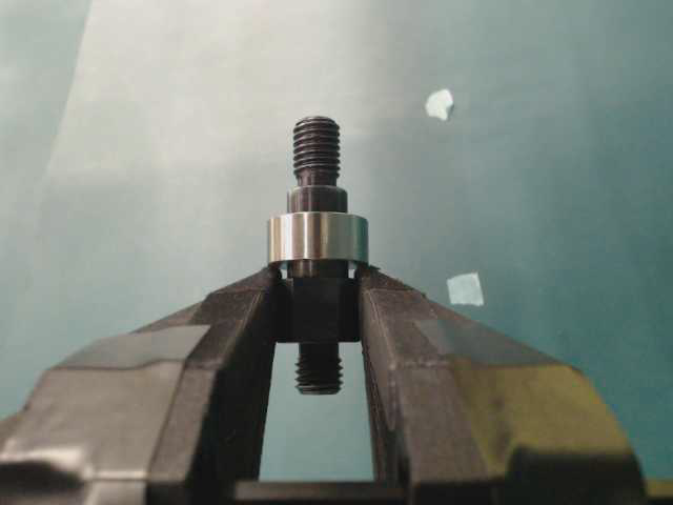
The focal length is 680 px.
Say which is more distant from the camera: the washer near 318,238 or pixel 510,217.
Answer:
Pixel 510,217
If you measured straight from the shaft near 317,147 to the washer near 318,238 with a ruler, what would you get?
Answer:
~2.2 cm
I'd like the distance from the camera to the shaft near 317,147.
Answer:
~16.0 cm
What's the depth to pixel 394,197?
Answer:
~24.8 cm
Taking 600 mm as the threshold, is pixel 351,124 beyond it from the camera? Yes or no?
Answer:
No
